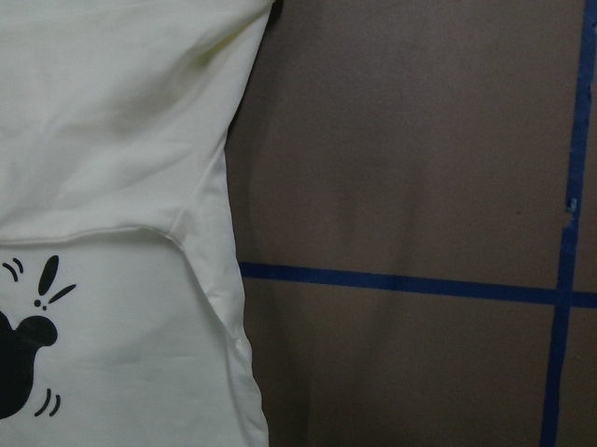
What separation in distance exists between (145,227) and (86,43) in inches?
5.16

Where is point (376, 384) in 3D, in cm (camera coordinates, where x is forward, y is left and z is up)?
(27.8, -4.9, -10.4)

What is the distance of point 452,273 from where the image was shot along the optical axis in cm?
27.6

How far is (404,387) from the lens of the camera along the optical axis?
0.908 ft

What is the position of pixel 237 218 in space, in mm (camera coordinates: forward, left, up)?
(283, 41, 2)

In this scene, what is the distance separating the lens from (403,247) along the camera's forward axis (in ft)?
0.910

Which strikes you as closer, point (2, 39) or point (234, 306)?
point (234, 306)

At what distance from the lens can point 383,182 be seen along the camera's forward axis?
278 millimetres

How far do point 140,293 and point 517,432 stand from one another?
0.257 meters

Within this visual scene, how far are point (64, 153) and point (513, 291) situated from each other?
0.305 meters

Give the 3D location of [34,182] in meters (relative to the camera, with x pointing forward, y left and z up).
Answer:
(0.285, 0.175, 0.027)

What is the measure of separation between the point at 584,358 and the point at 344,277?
6.30 inches

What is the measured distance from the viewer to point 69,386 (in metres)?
0.279

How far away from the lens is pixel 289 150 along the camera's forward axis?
0.281 metres

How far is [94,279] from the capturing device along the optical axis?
0.279 m

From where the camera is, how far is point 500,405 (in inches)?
10.81

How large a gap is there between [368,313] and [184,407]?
0.134m

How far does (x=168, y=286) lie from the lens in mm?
277

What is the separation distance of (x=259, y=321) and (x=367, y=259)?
0.081m
